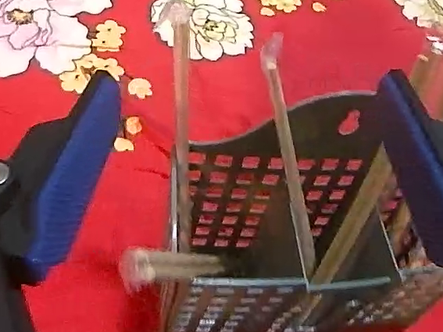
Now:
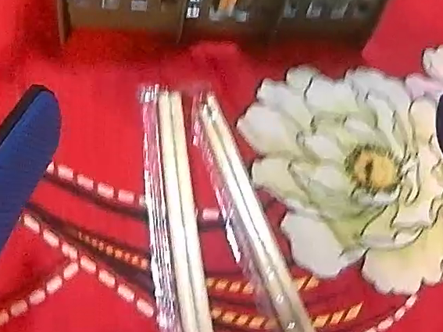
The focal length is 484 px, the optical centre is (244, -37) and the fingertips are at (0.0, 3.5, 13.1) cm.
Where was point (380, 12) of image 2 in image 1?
[422, 311]
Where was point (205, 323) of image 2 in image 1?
out of view
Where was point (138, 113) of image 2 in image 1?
out of view
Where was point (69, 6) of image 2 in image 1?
[169, 330]
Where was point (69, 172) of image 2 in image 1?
out of view
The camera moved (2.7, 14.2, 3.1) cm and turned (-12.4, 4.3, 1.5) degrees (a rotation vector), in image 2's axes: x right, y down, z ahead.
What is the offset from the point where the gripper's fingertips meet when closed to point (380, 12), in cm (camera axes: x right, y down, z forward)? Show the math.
Match in image 1: (422, 311)
Lens distortion: too large to triangulate
Estimated depth ≈ 26.1 cm
Right of the camera ≈ 7.5 cm
Down from the camera ≈ 2.7 cm
Offset = (right, down, depth) - fingertips = (7.5, 2.7, 26.1) - (0.0, 3.5, 13.1) = (7.5, -0.8, 13.0) cm
Between the fingers? no
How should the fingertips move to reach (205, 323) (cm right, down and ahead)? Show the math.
Match in image 1: out of view, so can't triangulate
Estimated depth ≈ 13.9 cm
Right of the camera ≈ -1.4 cm
Down from the camera ≈ 13.1 cm
Offset = (right, down, depth) - fingertips = (-1.4, 13.1, 13.9) - (0.0, 3.5, 13.1) = (-1.4, 9.6, 0.8) cm
Between the fingers? no
